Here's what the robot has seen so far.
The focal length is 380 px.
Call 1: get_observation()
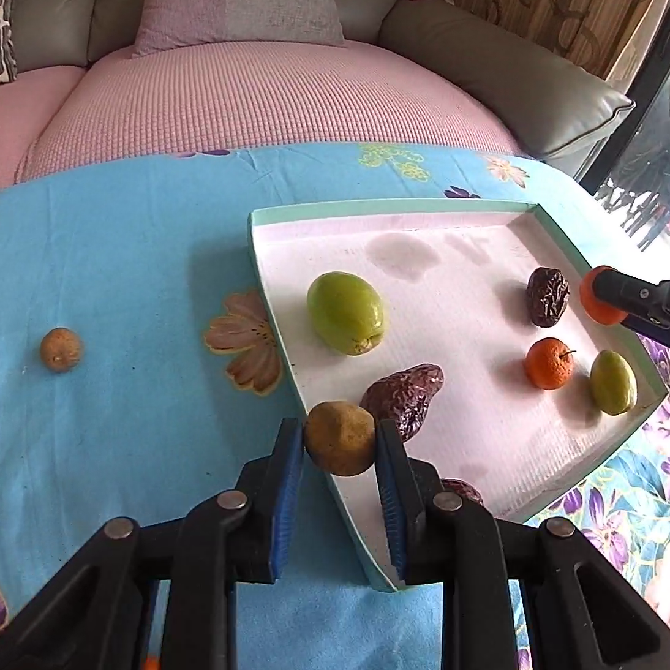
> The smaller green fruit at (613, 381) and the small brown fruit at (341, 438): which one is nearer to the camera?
The small brown fruit is closer to the camera.
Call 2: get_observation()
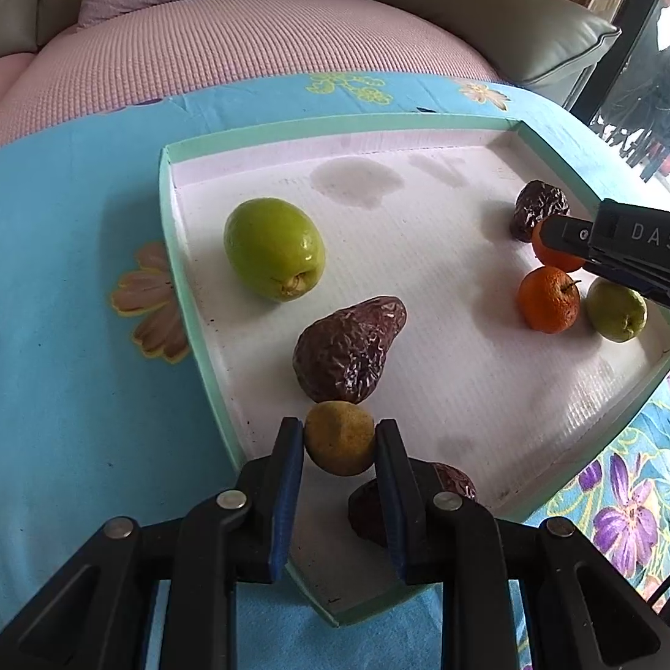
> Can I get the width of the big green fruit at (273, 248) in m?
My estimate is 0.038 m.
